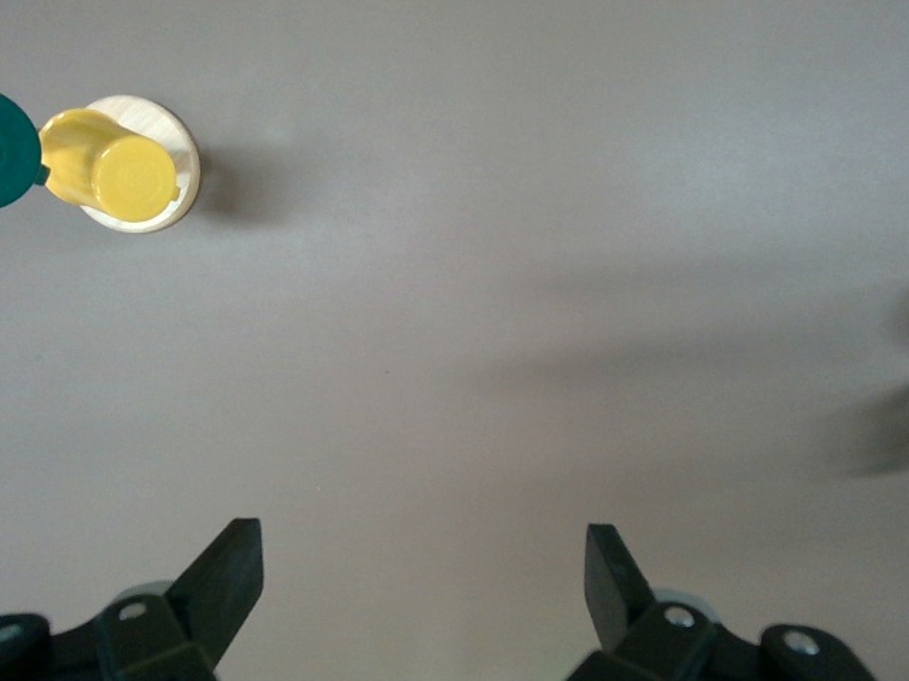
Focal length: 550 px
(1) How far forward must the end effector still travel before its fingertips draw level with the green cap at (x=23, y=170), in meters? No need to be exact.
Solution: about 0.15 meters
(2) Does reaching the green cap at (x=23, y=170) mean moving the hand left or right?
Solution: left
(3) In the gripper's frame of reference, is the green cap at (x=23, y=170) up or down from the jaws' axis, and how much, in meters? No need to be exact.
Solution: 0.15 meters up
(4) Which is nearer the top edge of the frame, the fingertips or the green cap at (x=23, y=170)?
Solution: the green cap at (x=23, y=170)
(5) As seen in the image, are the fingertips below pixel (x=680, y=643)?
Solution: no
